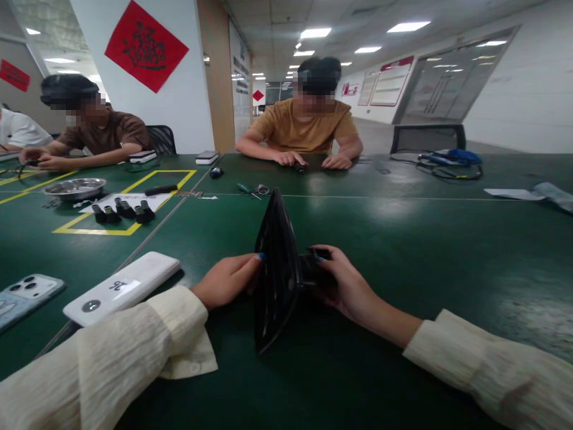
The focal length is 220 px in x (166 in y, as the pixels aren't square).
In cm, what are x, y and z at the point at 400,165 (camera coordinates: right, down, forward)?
(48.2, -28.8, 107.8)

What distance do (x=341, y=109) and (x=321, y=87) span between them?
0.288 metres

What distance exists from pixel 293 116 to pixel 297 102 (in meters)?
0.084

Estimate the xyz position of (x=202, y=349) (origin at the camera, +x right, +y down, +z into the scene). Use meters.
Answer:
(-0.095, 0.202, 0.241)

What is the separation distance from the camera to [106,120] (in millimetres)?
1012

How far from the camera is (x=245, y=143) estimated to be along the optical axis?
107.8 cm

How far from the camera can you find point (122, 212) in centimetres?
49.5

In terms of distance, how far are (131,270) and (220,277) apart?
15.2 cm

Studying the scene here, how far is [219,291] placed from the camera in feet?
0.854

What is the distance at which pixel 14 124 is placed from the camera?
45.18 inches

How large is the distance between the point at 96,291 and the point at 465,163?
1376mm

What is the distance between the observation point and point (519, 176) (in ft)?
3.411

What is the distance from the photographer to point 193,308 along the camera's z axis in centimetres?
23.6

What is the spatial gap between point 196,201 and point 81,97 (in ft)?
3.167

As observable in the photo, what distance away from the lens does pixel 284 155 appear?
93.6 centimetres

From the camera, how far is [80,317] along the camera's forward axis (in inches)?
8.97

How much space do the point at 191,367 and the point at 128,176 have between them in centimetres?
89.5

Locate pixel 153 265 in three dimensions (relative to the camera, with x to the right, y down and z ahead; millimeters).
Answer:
(-206, 104, 312)
